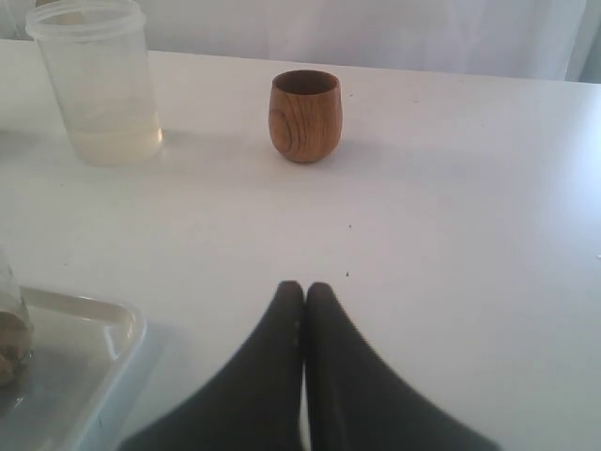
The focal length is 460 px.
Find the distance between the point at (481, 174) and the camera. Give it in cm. 48.7cm.
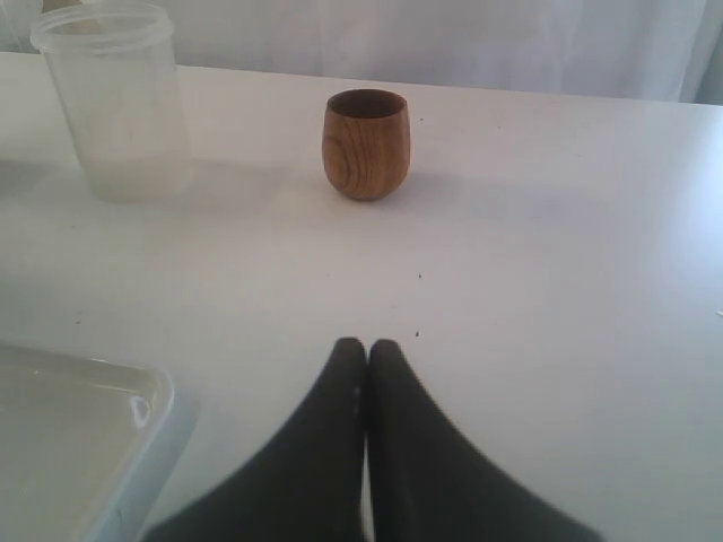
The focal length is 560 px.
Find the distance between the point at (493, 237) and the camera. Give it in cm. 46.2cm.
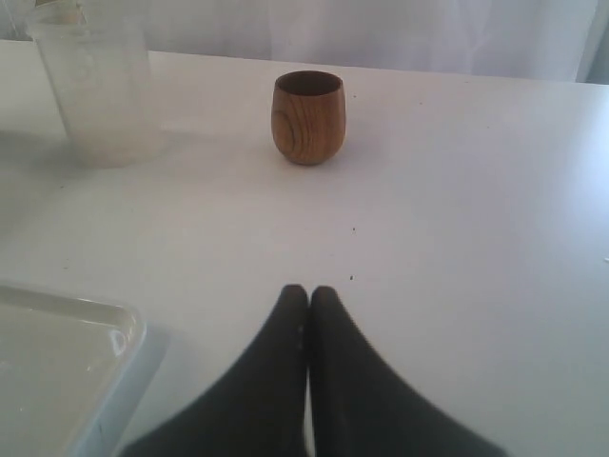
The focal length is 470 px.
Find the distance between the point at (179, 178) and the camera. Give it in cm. 49.4cm.
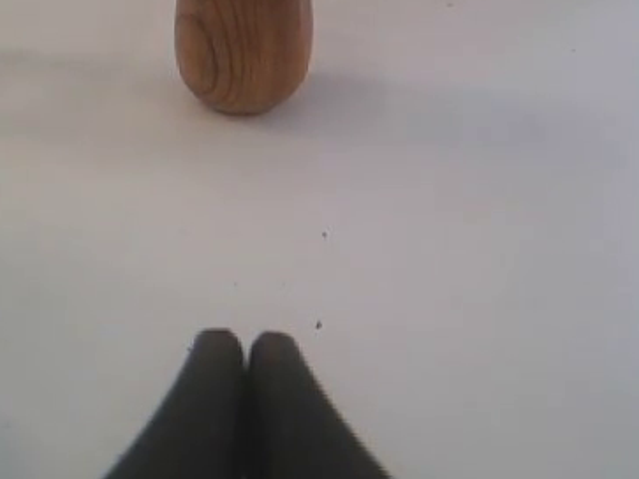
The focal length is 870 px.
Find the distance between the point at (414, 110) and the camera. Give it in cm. 49.6cm.
